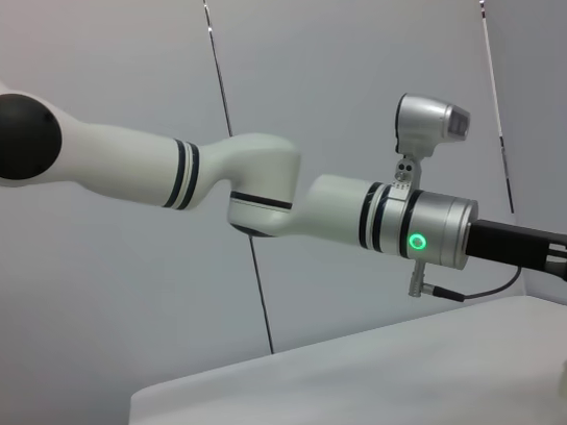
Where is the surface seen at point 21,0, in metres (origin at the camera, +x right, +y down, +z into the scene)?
(-0.352, -0.285, 0.870)

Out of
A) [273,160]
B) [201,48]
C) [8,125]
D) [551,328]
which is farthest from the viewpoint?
[201,48]

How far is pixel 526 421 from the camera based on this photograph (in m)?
0.56

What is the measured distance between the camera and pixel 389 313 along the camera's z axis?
95.3 cm

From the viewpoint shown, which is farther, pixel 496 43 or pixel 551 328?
pixel 496 43

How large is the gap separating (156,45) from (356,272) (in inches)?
17.18

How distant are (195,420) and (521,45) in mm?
642

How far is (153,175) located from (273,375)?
38.7 centimetres

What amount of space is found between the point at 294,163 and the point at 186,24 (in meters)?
0.41

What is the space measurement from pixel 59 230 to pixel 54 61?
232 millimetres

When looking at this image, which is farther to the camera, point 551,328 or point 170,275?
point 170,275

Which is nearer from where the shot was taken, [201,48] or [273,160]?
[273,160]

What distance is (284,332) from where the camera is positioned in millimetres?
937

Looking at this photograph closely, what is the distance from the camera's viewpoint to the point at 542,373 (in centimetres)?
66.1

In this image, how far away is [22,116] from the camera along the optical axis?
1.567 ft

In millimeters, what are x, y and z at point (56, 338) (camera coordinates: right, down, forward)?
(-319, 177, 901)

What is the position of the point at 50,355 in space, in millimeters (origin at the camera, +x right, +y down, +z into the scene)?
(-328, 203, 902)

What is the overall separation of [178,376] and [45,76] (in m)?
0.46

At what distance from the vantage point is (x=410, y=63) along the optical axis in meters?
0.94

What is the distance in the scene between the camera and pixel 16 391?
899mm

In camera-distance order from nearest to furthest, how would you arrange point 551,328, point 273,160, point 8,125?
point 8,125, point 273,160, point 551,328

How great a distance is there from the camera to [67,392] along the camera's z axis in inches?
35.70

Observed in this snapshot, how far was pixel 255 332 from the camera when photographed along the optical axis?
36.77 inches
